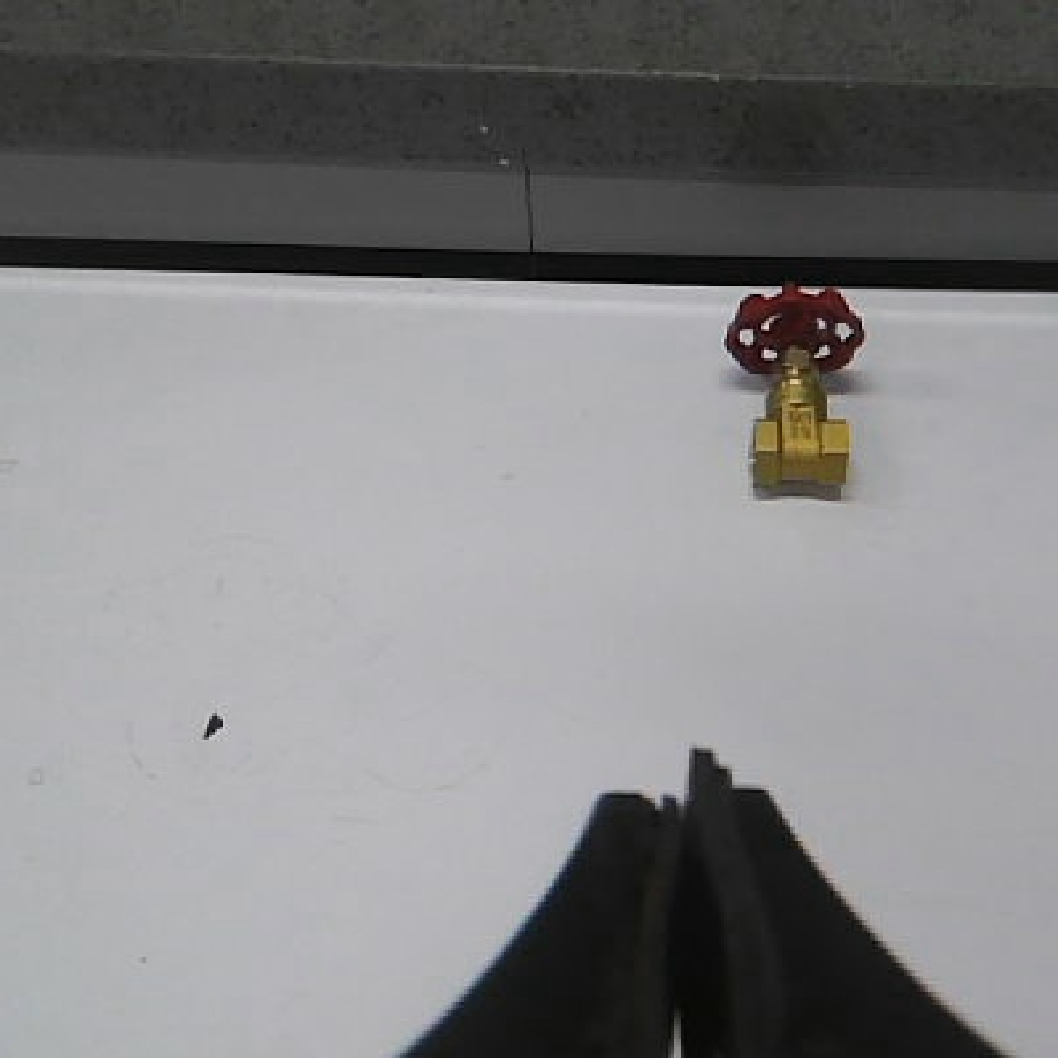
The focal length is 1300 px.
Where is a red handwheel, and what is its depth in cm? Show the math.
Pixel: (820, 324)
Endpoints: (727, 330), (859, 325)
Span in pixels = sqrt((859 - 727)^2 + (330 - 325)^2) = 132 px
True span ≈ 5.0 cm
Distance = focal length * true span / span in pixels = 1300 * 5.0 / 132 = 49.2 cm
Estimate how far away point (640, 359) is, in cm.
52.1
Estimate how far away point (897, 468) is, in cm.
48.4
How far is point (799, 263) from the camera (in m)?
0.556
